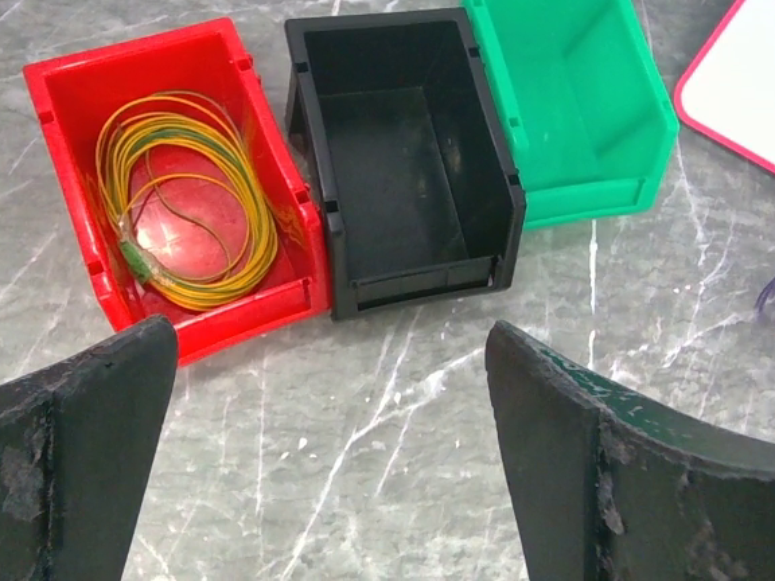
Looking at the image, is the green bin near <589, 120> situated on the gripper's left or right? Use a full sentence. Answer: In the photo, the green bin near <589, 120> is found to the right of the gripper.
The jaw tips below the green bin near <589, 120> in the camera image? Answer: Yes.
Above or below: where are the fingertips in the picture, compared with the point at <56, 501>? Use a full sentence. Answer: In the picture, the fingertips are above the point at <56, 501>.
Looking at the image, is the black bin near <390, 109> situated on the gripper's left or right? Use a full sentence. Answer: In the photo, the black bin near <390, 109> is found to the right of the gripper.
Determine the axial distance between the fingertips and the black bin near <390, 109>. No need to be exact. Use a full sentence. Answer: In the gripper's forward direction, the gap from the tips to the black bin near <390, 109> measures 28 cm.
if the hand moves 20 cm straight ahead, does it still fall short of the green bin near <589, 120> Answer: Yes
